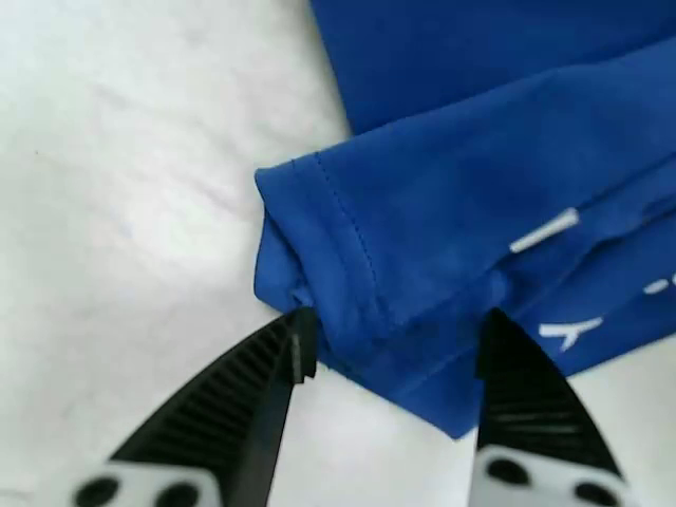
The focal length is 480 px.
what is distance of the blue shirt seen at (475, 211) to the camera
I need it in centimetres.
In this image, the depth of the blue shirt seen at (475, 211) is roughly 14.4 cm.
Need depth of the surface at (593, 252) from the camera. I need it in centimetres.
The surface at (593, 252) has a depth from the camera of 14.7 cm.
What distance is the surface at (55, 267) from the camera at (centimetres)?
From the lens, the surface at (55, 267) is about 17.3 cm away.
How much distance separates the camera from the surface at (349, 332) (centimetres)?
The surface at (349, 332) appears at a camera distance of 15.4 cm.
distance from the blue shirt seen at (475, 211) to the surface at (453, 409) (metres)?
The segment joining the blue shirt seen at (475, 211) and the surface at (453, 409) has a length of 0.068 m.
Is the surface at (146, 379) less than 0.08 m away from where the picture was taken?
No
